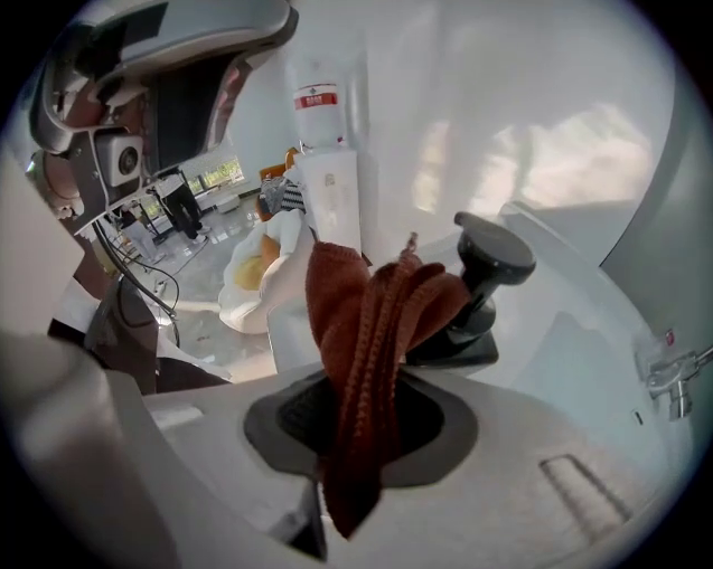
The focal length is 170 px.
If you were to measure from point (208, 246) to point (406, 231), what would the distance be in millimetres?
2573

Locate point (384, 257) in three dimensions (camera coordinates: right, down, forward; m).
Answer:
(0.169, -0.162, 0.998)

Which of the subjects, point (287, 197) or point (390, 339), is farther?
point (287, 197)

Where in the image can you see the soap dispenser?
(489, 291)

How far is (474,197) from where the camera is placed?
0.36 m

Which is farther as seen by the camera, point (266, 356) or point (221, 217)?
point (221, 217)

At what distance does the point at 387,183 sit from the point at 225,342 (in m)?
1.42

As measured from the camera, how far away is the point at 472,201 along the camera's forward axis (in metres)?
0.37

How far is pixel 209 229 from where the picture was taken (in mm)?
2150

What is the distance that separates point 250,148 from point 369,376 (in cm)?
395.2

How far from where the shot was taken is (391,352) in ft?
0.27

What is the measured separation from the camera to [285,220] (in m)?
1.04

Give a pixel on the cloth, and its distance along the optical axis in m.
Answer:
[373,322], 0.088 m

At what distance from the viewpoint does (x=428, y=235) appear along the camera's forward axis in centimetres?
59.4

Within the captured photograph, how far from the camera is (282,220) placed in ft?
3.65

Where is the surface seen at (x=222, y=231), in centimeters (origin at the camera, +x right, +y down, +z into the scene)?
(-202.2, -77.5, 208.0)

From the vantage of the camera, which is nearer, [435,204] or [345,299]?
[345,299]

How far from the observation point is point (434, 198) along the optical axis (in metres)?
0.49

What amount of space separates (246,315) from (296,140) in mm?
2979
